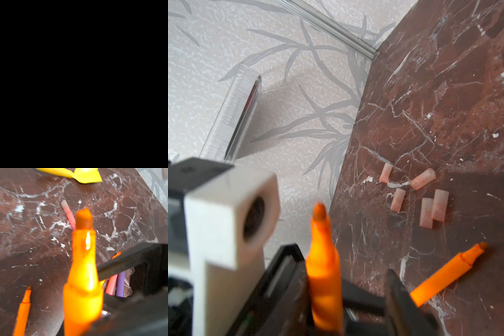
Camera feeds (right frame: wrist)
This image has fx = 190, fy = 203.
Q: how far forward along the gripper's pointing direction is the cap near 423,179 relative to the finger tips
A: 0.174 m
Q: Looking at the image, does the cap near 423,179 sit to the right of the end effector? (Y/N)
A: Y
